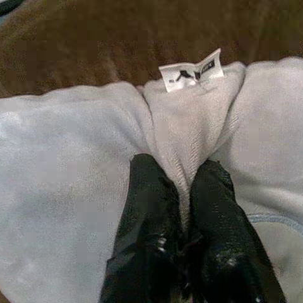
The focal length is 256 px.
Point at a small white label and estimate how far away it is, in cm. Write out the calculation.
Pixel: (192, 70)
Edges: (163, 80), (220, 62)
Span in pixels = √((220 − 163)² + (80 − 62)²) = 60 px
Actual span ≈ 3.3 cm
Depth = focal length × actual span / span in pixels = 256 × 3.3 / 60 = 14.1 cm
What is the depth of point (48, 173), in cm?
10.9
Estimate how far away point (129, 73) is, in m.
0.379
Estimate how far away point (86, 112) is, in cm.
11.6
